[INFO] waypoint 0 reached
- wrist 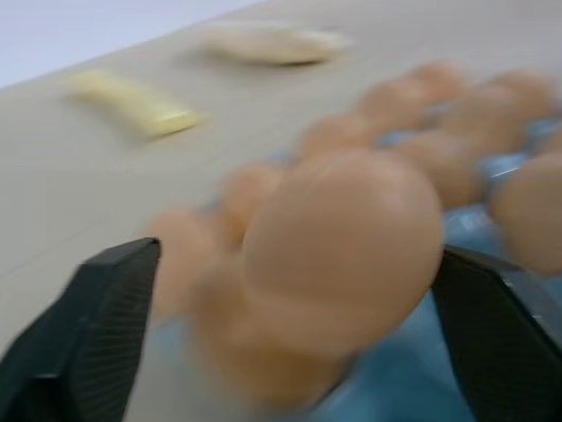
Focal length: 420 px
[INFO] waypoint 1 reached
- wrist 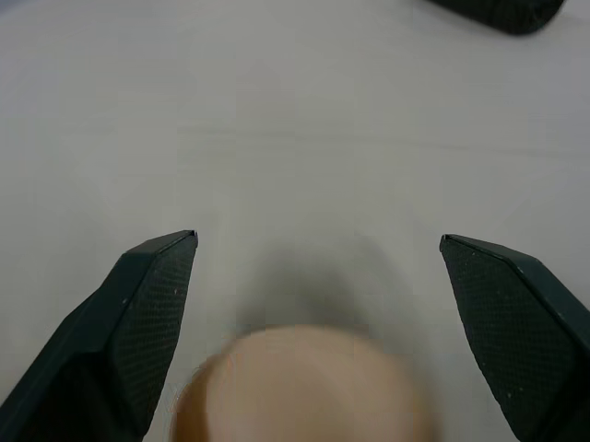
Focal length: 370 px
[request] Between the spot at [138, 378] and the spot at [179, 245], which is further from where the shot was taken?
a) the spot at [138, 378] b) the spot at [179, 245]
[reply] b
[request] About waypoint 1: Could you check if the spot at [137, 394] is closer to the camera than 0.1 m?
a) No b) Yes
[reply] b
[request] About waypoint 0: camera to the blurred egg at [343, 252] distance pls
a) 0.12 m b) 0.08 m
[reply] b
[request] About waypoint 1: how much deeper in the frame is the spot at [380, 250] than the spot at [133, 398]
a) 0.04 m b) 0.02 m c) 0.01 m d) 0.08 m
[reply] d
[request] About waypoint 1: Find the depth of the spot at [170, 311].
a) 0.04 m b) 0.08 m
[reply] b
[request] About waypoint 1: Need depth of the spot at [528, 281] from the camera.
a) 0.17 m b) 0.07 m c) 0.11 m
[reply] b
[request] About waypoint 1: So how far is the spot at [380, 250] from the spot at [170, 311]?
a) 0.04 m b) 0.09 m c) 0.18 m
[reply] b
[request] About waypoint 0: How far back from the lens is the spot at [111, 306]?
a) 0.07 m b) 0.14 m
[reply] a
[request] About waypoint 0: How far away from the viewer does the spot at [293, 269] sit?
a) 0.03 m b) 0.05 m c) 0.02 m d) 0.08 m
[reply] d
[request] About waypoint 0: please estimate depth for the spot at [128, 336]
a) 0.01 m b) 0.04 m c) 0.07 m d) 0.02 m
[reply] c
